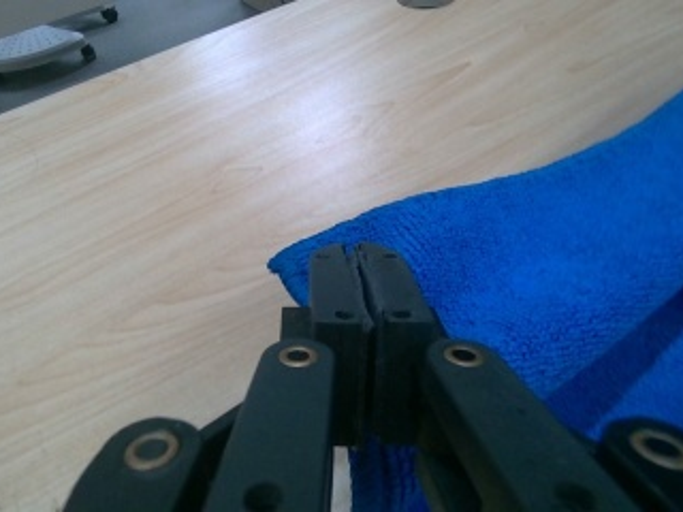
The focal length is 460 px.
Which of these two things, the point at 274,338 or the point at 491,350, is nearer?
the point at 491,350

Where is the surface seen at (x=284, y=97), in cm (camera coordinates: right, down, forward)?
(-3.9, -10.8, 31.0)

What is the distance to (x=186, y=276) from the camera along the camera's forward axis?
0.689ft

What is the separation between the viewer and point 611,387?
0.515ft

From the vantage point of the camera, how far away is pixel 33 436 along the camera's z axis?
0.531 ft

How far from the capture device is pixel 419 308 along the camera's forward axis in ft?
0.269

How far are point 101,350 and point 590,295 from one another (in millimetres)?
177

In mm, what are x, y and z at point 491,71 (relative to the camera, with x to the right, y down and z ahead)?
(100, -124, 318)

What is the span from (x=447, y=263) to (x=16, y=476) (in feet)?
0.538

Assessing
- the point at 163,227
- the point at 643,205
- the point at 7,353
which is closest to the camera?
the point at 643,205

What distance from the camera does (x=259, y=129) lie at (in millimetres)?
286

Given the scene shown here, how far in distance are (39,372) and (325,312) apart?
162 mm

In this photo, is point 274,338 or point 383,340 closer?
point 383,340

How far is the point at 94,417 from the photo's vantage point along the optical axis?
6.56 inches

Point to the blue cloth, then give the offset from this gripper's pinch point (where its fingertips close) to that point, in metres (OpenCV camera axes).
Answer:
(600, 244), offset (0.071, -0.010, 0.022)

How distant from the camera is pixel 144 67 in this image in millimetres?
349

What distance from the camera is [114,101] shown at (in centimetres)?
31.7

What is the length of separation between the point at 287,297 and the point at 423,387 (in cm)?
13.3
